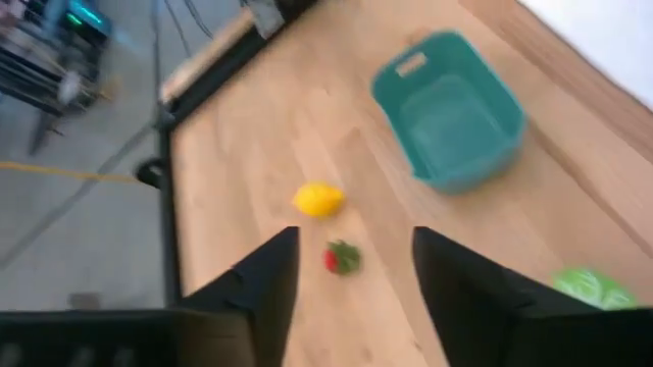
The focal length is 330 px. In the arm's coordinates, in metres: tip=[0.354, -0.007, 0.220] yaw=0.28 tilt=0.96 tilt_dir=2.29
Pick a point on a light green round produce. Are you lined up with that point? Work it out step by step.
Light green round produce: at (582, 283)
Spot straight below the gripper: (480, 313)
Error right in the image ≈ 0.073 m
Error up in the image ≈ 0.009 m
Image right, in the arm's axes = (cos(yaw), sin(yaw)) = (cos(0.28), sin(0.28)) = (0.961, 0.276)
Image up, in the arm's axes = (-sin(yaw), cos(yaw)) = (-0.276, 0.961)
Move = error right × image right + error up × image up = 0.073 × (0.961, 0.276) + 0.009 × (-0.276, 0.961) = (0.068, 0.029) m
Goal = tip + move = (0.354, -0.007) + (0.068, 0.029) = (0.422, 0.022) m
Distance to move = √(0.068² + 0.029²) = 0.074 m
Lined up (within 0.02 m)? 0.074 ≥ 0.02, so no
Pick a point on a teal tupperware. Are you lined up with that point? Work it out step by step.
Teal tupperware: at (447, 102)
Spot straight below the gripper: (480, 313)
Error right in the image ≈ 0.012 m (measured parallel to the ground, though from here the point appears left of the landing spot)
Error up in the image ≈ 0.216 m
Image right, in the arm's axes = (cos(yaw), sin(yaw)) = (cos(0.28), sin(0.28)) = (0.961, 0.276)
Image up, in the arm's axes = (-sin(yaw), cos(yaw)) = (-0.276, 0.961)
Move = error right × image right + error up × image up = 0.012 × (0.961, 0.276) + 0.216 × (-0.276, 0.961) = (-0.048, 0.211) m
Goal = tip + move = (0.354, -0.007) + (-0.048, 0.211) = (0.306, 0.204) m
Distance to move = √((-0.048)² + 0.211²) = 0.216 m
Lined up (within 0.02 m)? 0.216 ≥ 0.02, so no
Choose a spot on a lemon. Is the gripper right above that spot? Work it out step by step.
Lemon: at (318, 199)
Spot straight below the gripper: (480, 313)
Error right in the image ≈ -0.141 m
Error up in the image ≈ 0.127 m
Image right, in the arm's axes = (cos(yaw), sin(yaw)) = (cos(0.28), sin(0.28)) = (0.961, 0.276)
Image up, in the arm's axes = (-sin(yaw), cos(yaw)) = (-0.276, 0.961)
Move = error right × image right + error up × image up = -0.141 × (0.961, 0.276) + 0.127 × (-0.276, 0.961) = (-0.171, 0.083) m
Goal = tip + move = (0.354, -0.007) + (-0.171, 0.083) = (0.183, 0.076) m
Distance to move = √((-0.171)² + 0.083²) = 0.190 m
Lined up (within 0.02 m)? 0.190 ≥ 0.02, so no
